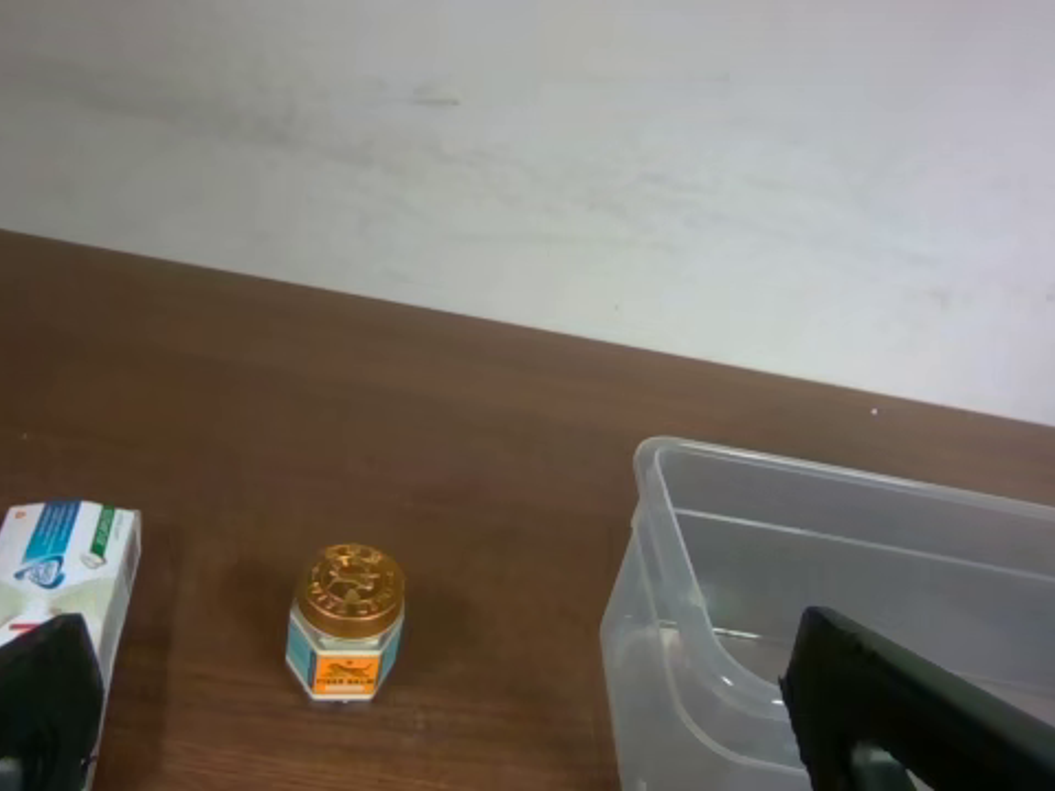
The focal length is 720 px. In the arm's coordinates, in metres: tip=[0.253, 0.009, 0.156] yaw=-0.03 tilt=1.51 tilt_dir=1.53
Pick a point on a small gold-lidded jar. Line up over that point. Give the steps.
Small gold-lidded jar: at (348, 605)
Where the gripper would land: below the picture
Gap right in the picture ~ -0.015 m
Gap up in the picture ~ 0.119 m
Picture right, in the arm's axes = (cos(yaw), sin(yaw)) = (cos(-0.03), sin(-0.03)) = (1.000, -0.030)
Picture up, in the arm's axes = (-sin(yaw), cos(yaw)) = (0.030, 1.000)
Move = gap right * picture right + gap up * picture up = -0.015 * (1.000, -0.030) + 0.119 * (0.030, 1.000) = (-0.011, 0.119) m
Goal = tip + move = (0.253, 0.009) + (-0.011, 0.119) = (0.242, 0.128) m
Length of the move = sqrt((-0.011)**2 + 0.119**2) = 0.120 m
Lined up to begin with (within 0.02 m)? 0.120 >= 0.02, so no
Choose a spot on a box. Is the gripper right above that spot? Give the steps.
Box: at (64, 556)
Where the gripper would land: below the picture
Gap right in the picture ~ -0.125 m
Gap up in the picture ~ 0.141 m
Picture right, in the arm's axes = (cos(yaw), sin(yaw)) = (cos(-0.03), sin(-0.03)) = (1.000, -0.030)
Picture up, in the arm's axes = (-sin(yaw), cos(yaw)) = (0.030, 1.000)
Move = gap right * picture right + gap up * picture up = -0.125 * (1.000, -0.030) + 0.141 * (0.030, 1.000) = (-0.121, 0.145) m
Goal = tip + move = (0.253, 0.009) + (-0.121, 0.145) = (0.132, 0.154) m
Length of the move = sqrt((-0.121)**2 + 0.145**2) = 0.189 m
Lined up (within 0.02 m)? 0.189 >= 0.02, so no
